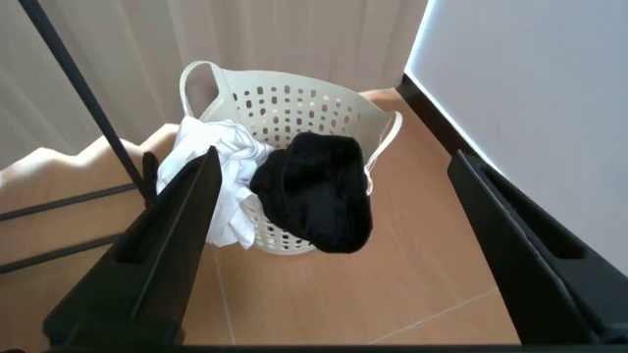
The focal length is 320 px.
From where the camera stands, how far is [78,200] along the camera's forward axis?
906 mm

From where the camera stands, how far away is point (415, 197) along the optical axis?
1.01 metres

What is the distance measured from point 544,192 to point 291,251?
0.69 metres

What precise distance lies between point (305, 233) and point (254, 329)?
1.159 feet

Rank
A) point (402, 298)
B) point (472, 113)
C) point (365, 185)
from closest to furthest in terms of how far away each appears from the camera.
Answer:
point (365, 185) < point (402, 298) < point (472, 113)

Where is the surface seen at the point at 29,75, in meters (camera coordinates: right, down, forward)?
(-0.701, -0.254, 0.785)

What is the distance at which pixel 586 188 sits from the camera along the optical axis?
0.75m

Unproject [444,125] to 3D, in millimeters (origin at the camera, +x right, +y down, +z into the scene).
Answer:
(470, -189, 1134)

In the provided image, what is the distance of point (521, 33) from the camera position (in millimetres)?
797

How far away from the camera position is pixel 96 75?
2.718 ft

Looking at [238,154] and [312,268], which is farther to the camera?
[312,268]

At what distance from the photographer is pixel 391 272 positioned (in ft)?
2.77

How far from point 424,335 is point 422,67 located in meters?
0.91

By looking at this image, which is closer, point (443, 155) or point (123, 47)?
point (123, 47)

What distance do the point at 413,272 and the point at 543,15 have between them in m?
0.70

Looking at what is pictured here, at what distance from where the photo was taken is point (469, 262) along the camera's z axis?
0.89m

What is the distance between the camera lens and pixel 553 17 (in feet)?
2.35

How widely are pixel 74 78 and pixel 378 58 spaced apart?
94.2cm

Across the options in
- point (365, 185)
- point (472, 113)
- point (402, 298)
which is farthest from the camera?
point (472, 113)

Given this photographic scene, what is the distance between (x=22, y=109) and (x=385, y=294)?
105.1 cm

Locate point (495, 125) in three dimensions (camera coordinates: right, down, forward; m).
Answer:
(0.544, -0.158, 0.942)

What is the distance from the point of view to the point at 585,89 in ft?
2.28

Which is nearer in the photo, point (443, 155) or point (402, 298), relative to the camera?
point (402, 298)
